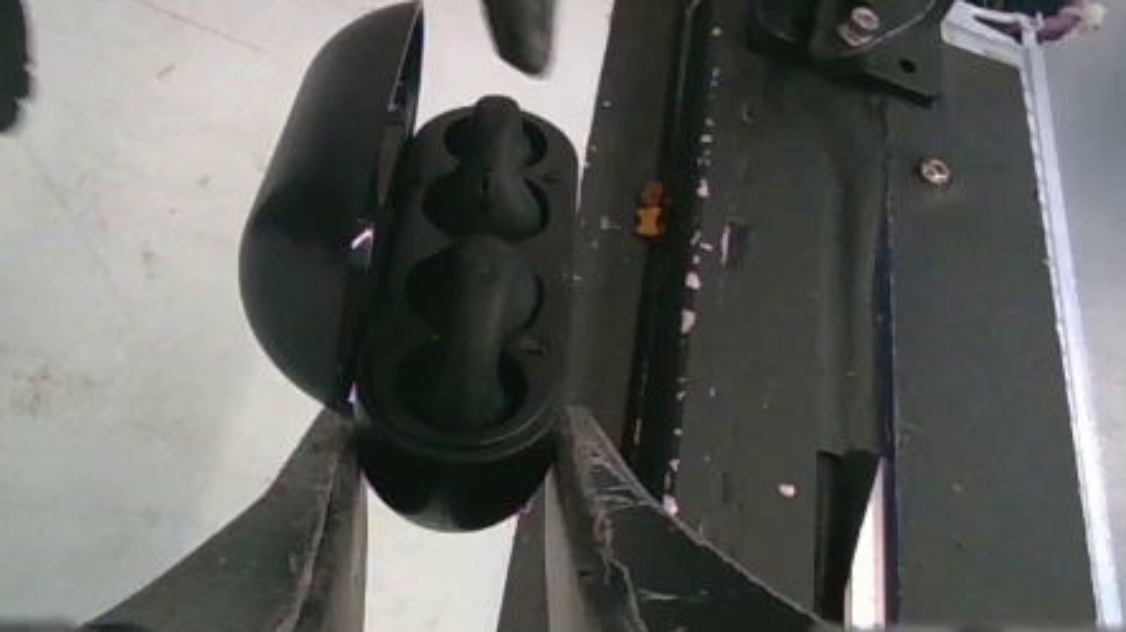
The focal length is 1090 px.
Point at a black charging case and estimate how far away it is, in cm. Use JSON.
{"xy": [462, 488], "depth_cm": 11.9}
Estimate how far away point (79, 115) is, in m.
0.267
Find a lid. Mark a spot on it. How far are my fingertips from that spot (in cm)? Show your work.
Where the fingertips would meet: pixel (469, 427), depth ≈ 14.9 cm
Lid: pixel (313, 229), depth ≈ 11.7 cm
Ahead = object depth − fingertip depth = 11.7 − 14.9 = -3.2 cm
Right of the fingertips ≈ -1.6 cm
Down from the fingertips ≈ -2.5 cm
Total distance = √(ahead² + right² + down²) = √((-3.2)² + (-1.6)² + (-2.5)²) = 4.4 cm
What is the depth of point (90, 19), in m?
0.283
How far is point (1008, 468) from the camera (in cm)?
29.2
